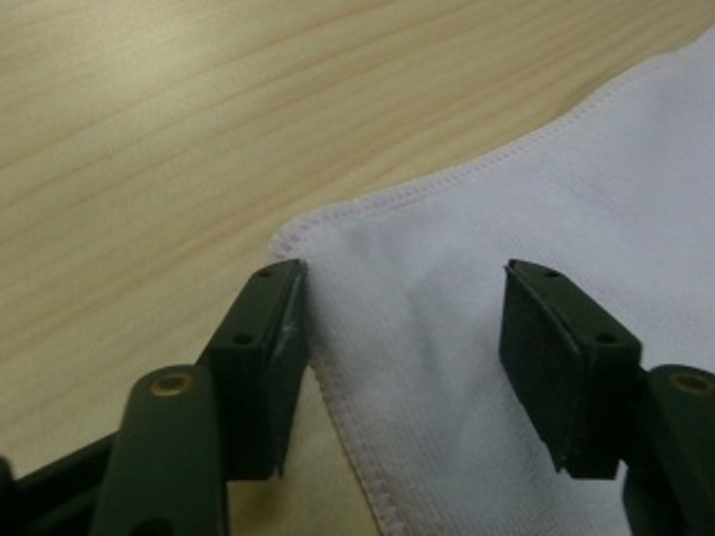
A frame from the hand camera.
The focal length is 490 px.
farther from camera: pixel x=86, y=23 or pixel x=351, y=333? pixel x=86, y=23
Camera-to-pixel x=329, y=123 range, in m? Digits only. 0.145
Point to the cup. No cup in this image
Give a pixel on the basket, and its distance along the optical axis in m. No basket in this image
